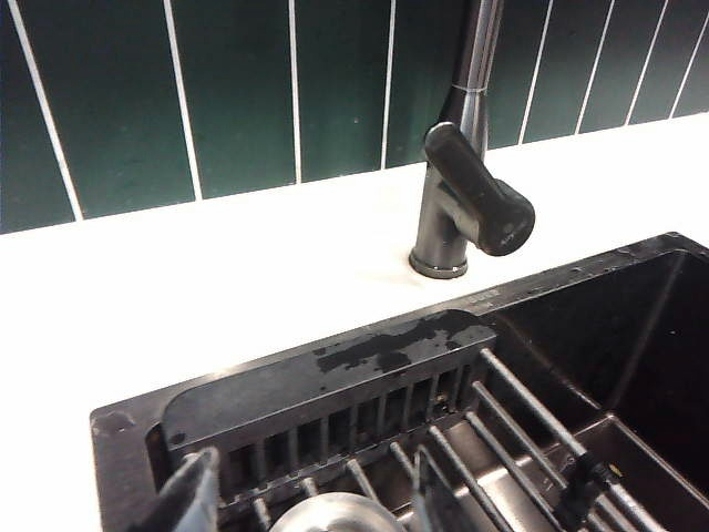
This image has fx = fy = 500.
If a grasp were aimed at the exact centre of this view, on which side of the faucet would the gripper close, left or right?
left
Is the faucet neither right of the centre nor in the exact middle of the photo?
no
